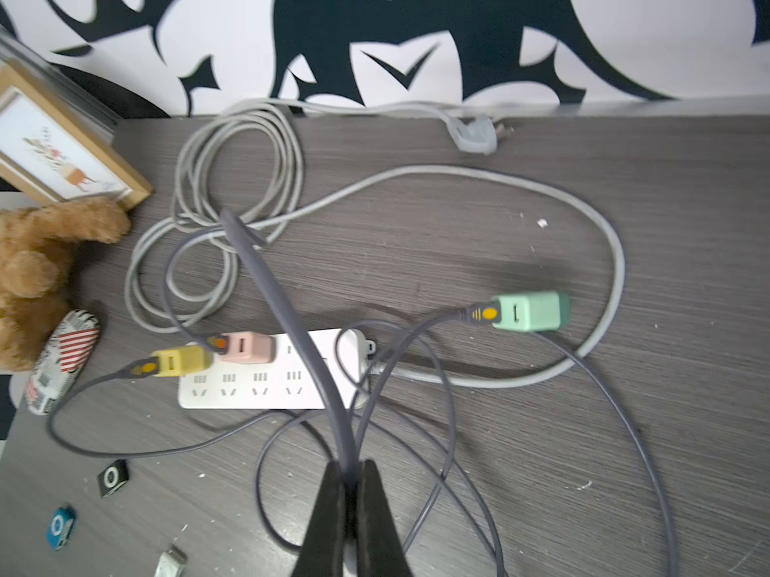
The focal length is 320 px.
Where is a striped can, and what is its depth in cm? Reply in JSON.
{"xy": [63, 360], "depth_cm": 47.1}
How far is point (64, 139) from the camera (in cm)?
44.0
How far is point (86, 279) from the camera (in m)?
0.528
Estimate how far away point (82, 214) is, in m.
0.464
